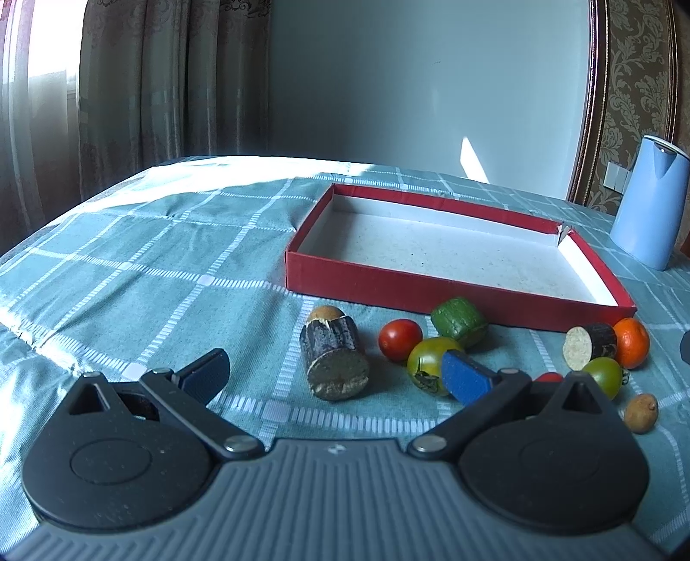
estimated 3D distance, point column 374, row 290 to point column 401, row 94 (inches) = 41
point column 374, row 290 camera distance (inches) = 9
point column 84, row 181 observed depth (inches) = 23
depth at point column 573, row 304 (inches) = 8
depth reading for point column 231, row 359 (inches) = 7
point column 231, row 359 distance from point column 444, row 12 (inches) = 49
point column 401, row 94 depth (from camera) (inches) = 40
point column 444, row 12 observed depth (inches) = 31
